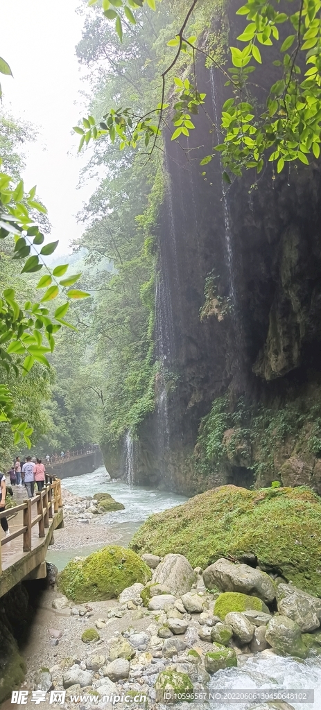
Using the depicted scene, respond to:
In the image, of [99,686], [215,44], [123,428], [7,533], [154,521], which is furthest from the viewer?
[123,428]

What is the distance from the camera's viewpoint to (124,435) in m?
25.1

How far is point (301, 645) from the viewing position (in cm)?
471

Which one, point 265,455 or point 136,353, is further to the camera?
point 136,353

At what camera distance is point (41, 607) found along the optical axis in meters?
6.55

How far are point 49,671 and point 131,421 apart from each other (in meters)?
18.0

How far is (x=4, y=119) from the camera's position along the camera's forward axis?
1526 centimetres

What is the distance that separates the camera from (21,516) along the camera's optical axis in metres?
9.07

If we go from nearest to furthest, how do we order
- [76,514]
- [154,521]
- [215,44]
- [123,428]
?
[154,521], [215,44], [76,514], [123,428]

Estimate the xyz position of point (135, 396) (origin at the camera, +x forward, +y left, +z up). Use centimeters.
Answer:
(2361, 146, -241)

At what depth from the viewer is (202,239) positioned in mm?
15992

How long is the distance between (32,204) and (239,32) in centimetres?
1374

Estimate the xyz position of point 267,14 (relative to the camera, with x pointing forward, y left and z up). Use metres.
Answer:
(1.49, -0.40, 1.26)

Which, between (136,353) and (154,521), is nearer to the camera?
(154,521)

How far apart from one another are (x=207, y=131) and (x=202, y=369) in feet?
30.1

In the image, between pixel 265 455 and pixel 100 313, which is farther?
pixel 100 313

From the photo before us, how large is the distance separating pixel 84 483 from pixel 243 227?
2288 centimetres

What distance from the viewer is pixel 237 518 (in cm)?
784

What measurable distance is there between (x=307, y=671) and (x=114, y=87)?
2998cm

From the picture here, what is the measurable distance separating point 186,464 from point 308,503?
10.9 meters

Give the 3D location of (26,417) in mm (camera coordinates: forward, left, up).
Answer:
(11695, 3879, -1819)

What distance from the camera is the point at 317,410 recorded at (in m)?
10.9

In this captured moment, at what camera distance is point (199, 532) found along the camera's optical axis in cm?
810
